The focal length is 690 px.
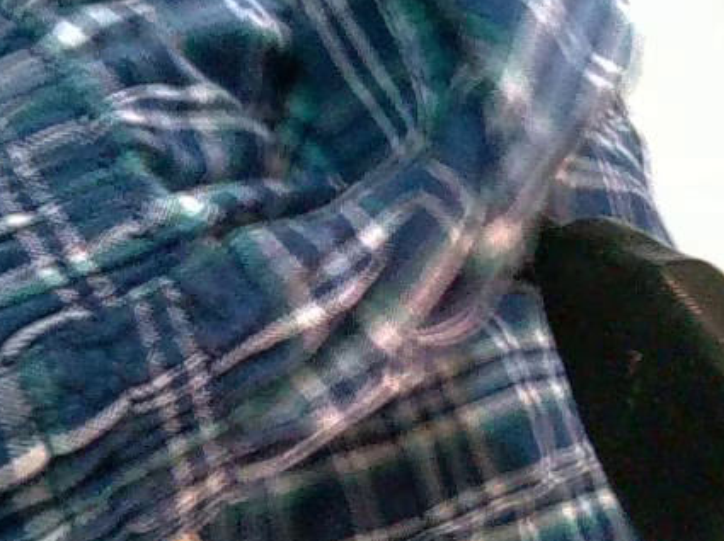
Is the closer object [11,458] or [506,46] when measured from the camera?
[11,458]

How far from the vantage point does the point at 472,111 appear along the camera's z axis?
85mm

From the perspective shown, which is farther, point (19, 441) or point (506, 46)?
point (506, 46)

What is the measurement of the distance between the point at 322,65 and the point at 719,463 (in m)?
0.070

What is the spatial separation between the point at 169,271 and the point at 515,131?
1.71 inches

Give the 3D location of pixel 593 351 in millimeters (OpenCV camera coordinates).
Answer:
(27, 9, 84)

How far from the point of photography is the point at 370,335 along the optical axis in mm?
80

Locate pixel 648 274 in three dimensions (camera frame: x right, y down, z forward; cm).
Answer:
(2.9, 0.0, 7.5)

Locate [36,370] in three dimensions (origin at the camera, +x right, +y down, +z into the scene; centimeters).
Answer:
(-3.1, 1.0, 6.4)

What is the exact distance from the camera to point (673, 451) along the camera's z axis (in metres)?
0.072

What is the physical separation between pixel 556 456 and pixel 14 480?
0.084 metres

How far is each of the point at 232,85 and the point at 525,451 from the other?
0.236 ft

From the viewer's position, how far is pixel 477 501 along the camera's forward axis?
11.1 centimetres

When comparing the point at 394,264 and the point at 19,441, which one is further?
the point at 394,264

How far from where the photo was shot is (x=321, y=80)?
0.334ft

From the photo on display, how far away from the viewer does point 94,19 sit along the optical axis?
88 mm

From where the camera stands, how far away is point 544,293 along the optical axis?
91mm

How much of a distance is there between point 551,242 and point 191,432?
4.9 cm

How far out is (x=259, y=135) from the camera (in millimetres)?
95

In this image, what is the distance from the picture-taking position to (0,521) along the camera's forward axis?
62 mm

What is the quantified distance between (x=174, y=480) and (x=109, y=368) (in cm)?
1.4
